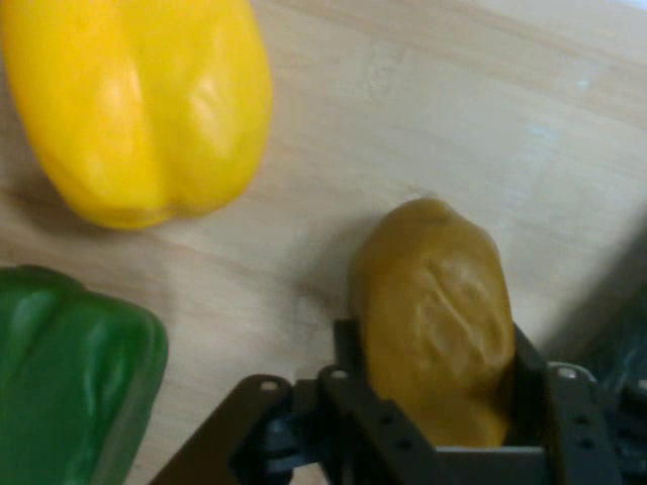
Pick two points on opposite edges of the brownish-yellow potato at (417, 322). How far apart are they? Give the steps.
Physical size: about 3.8 cm
Edges: (361, 322), (512, 322)
Size in the image = 512 - 361 = 151 px
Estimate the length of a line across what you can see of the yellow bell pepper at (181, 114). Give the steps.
Physical size: about 6.4 cm
Edges: (19, 114), (269, 114)
Size in the image = 269 - 19 = 250 px
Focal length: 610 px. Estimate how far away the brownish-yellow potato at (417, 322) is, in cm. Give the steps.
Depth = focal length * physical size / size in the image = 610 * 3.8 / 151 = 15.4 cm
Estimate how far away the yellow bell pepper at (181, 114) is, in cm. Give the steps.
Depth = focal length * physical size / size in the image = 610 * 6.4 / 250 = 15.6 cm
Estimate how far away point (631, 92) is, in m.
0.230
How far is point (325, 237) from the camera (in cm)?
22.3
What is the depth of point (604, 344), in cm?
20.5
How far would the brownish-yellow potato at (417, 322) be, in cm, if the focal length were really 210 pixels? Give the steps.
Depth = focal length * physical size / size in the image = 210 * 3.8 / 151 = 5.3 cm
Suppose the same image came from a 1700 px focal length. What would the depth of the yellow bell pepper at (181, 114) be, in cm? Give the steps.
Depth = focal length * physical size / size in the image = 1700 * 6.4 / 250 = 43.5 cm
